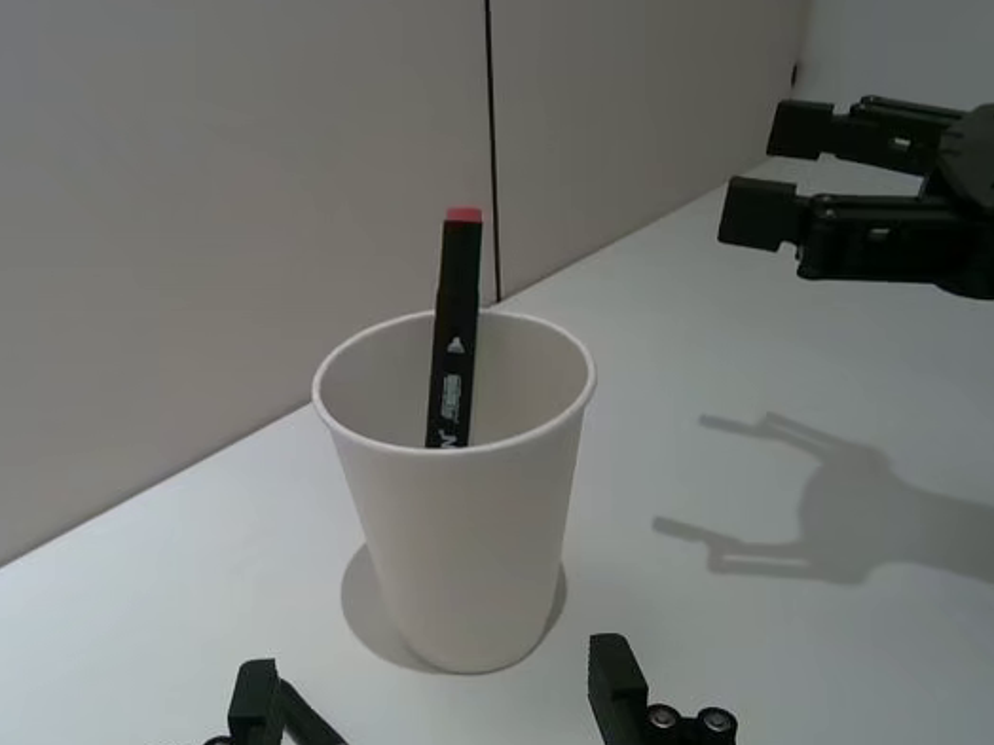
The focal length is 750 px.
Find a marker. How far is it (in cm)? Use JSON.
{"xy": [454, 330], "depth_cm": 25.4}
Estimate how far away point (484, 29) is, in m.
0.435
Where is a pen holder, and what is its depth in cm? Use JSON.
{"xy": [463, 522], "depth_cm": 22.2}
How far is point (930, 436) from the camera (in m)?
0.369
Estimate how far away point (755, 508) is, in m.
0.330
